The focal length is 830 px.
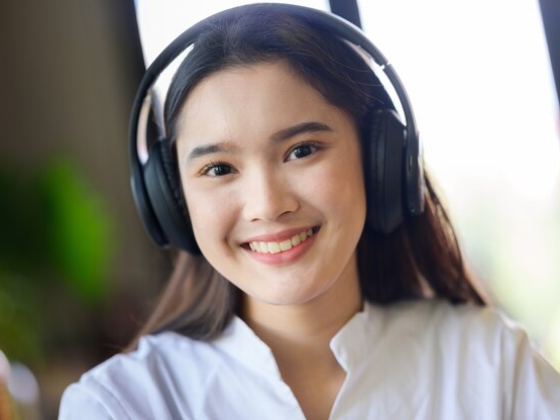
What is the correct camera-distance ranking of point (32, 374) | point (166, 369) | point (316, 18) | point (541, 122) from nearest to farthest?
point (316, 18)
point (166, 369)
point (541, 122)
point (32, 374)

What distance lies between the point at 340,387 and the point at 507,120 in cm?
86

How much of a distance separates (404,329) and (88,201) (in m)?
1.84

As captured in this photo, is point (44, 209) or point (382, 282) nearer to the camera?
point (382, 282)

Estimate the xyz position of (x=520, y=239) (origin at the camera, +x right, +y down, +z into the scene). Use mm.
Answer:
(587, 73, 2032)

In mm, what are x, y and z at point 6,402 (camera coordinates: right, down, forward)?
(-403, 283, 1218)

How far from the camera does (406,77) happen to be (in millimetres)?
1023

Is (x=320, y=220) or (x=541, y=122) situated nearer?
(x=320, y=220)

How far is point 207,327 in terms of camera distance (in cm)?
108

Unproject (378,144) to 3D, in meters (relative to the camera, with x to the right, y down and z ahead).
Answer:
(0.11, -0.07, 0.92)

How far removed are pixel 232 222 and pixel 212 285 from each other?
0.79 feet

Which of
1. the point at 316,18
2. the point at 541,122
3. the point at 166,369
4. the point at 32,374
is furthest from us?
the point at 32,374

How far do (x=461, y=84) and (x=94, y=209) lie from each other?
1610mm

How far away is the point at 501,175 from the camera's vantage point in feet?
6.19

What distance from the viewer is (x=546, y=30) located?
3.98 feet

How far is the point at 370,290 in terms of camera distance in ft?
3.64

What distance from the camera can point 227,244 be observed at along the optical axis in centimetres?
90

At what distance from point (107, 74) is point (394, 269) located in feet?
5.87

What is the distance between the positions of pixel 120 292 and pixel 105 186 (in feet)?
1.26

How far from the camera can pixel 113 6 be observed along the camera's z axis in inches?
103

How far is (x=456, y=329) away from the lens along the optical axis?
3.55 ft

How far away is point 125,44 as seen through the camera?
258 cm
